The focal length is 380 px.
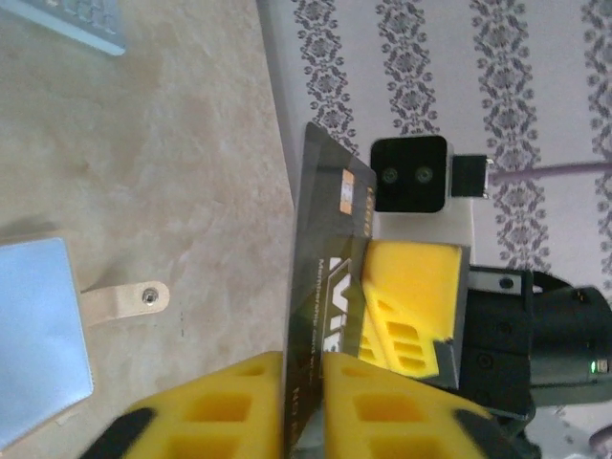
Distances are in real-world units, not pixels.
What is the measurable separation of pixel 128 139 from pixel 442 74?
18.89 inches

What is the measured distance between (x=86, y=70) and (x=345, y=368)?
28.1 cm

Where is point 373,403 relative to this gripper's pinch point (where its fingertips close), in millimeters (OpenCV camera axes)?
(13, -2, -23)

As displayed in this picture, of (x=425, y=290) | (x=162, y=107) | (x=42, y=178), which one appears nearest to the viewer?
(x=425, y=290)

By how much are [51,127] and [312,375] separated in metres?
0.236

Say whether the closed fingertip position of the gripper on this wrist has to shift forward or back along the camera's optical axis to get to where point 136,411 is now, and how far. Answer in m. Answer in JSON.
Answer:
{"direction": "back", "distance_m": 0.031}

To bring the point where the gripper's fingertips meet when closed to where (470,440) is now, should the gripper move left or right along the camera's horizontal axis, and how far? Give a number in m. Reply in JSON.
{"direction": "right", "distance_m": 0.025}

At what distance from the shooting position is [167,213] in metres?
0.324

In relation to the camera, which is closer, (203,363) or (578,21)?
(203,363)

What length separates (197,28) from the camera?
0.406m

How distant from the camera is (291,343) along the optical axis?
0.247 feet

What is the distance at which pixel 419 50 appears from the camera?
1.889ft

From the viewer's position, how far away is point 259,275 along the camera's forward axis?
47.0 cm

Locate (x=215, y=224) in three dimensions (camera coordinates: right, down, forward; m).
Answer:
(-0.087, -0.009, 0.392)

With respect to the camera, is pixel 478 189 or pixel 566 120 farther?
pixel 566 120

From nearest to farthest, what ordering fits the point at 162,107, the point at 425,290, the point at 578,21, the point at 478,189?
the point at 425,290
the point at 478,189
the point at 162,107
the point at 578,21

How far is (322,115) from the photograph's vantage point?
0.641 m

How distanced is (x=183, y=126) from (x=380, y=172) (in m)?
0.230

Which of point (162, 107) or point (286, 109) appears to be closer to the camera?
point (162, 107)

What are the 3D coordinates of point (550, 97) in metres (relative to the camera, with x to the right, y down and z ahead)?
(0.357, -0.193, 0.529)

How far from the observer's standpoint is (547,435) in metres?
0.273

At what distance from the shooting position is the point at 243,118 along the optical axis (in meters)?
0.482

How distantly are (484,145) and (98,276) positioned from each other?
21.55 inches

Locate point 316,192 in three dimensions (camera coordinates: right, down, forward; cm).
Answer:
(0.4, -0.9, 8.4)

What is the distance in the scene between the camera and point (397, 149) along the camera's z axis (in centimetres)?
20.4

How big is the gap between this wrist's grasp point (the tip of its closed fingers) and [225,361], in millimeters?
306

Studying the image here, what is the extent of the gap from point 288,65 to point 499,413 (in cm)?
62.2
